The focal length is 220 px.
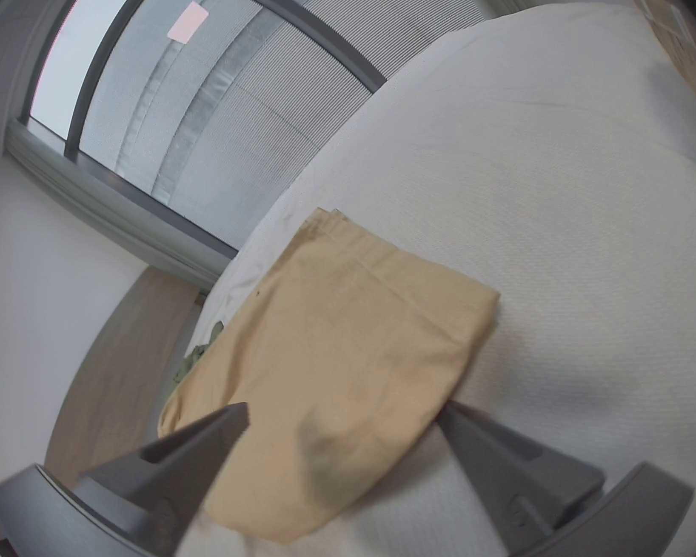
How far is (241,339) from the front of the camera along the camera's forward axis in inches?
9.06

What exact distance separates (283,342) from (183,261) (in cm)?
146.3

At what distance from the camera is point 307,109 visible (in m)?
1.070

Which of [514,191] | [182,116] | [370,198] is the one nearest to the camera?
[514,191]

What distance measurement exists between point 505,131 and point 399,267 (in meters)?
0.130

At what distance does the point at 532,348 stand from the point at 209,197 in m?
1.663

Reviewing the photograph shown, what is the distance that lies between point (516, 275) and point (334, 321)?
110 mm

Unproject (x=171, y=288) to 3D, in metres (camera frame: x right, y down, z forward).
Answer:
(-1.122, 0.047, 1.154)

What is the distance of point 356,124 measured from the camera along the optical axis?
1.892 ft

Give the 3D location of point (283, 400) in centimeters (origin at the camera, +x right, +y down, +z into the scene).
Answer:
(-4.4, 8.3, 13.5)

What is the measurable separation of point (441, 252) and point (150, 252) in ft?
5.500

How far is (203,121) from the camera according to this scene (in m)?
0.988

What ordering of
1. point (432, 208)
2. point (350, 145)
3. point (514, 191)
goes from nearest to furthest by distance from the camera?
1. point (514, 191)
2. point (432, 208)
3. point (350, 145)

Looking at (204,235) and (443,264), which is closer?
(443,264)

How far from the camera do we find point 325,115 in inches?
43.37

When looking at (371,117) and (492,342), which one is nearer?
(492,342)

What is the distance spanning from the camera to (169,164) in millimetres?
1080

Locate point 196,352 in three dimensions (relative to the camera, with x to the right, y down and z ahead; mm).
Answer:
(-395, 190, 480)

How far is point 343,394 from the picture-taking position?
0.347 feet

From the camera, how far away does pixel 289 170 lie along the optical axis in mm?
1263

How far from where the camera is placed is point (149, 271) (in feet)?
3.616

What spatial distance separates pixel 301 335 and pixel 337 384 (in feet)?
0.202

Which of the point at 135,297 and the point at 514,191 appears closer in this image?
the point at 514,191
